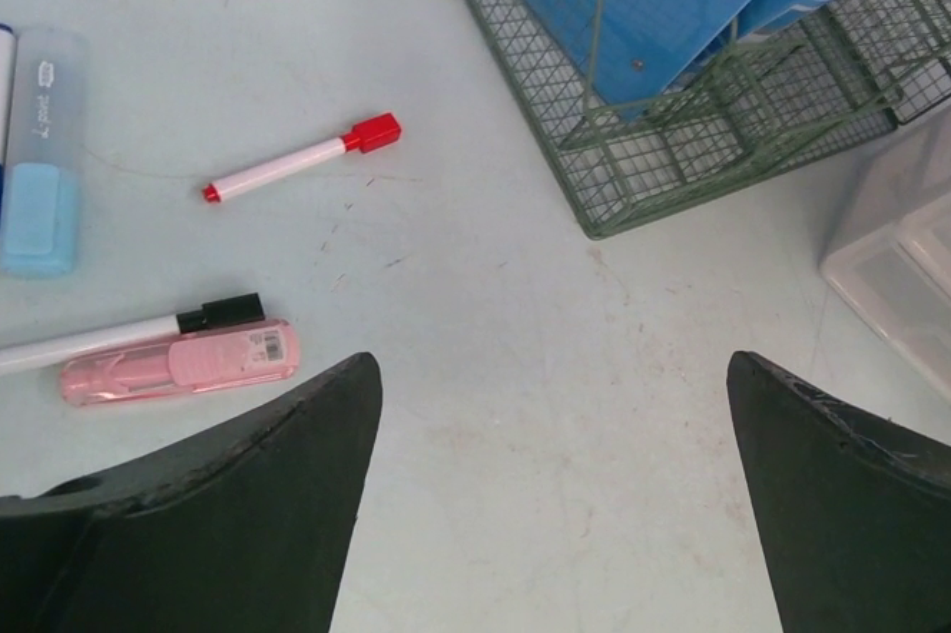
[request] If this photo were rotated 180 degrees, would the pink highlighter at column 248, row 354 end up to the right or left of the light blue highlighter at column 37, row 238?
[reply] Left
[request] A speaker who always confuses left and right asks for 'the right one' of the pink highlighter at column 248, row 354 and the light blue highlighter at column 37, row 238 in this picture. Which do they actually want, the pink highlighter at column 248, row 354 or the light blue highlighter at column 37, row 238?
[reply] The light blue highlighter
